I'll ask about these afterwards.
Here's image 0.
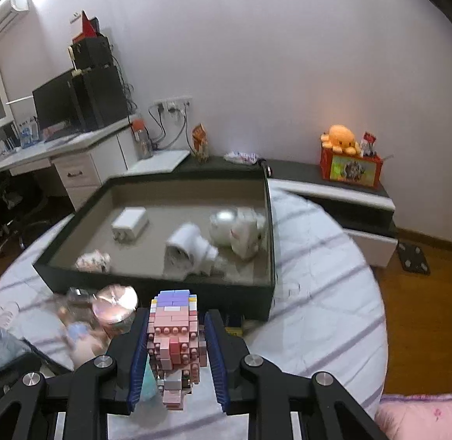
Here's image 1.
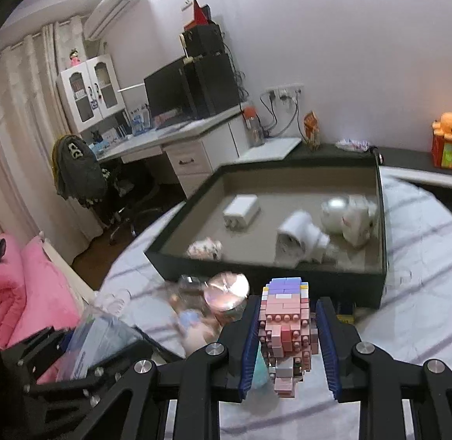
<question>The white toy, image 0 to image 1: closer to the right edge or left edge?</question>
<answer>right edge</answer>
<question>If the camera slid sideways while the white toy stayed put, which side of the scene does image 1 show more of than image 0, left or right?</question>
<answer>left</answer>
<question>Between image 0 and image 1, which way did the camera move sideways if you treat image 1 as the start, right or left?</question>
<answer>right</answer>
